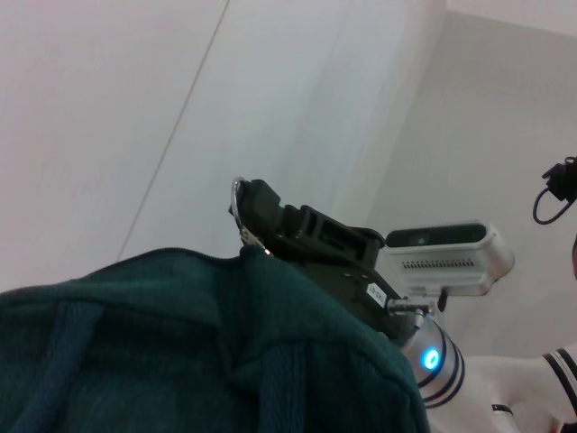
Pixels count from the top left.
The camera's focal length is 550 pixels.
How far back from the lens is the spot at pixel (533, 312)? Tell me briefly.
1.40 m from the camera.
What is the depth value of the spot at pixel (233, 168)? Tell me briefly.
Roughly 0.82 m.
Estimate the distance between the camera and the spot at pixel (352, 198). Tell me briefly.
I'd estimate 1.38 m.
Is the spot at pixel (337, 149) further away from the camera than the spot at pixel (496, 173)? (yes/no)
No
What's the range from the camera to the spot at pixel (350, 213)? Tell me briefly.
Approximately 1.40 m.
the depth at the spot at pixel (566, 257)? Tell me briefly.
About 1.38 m from the camera.
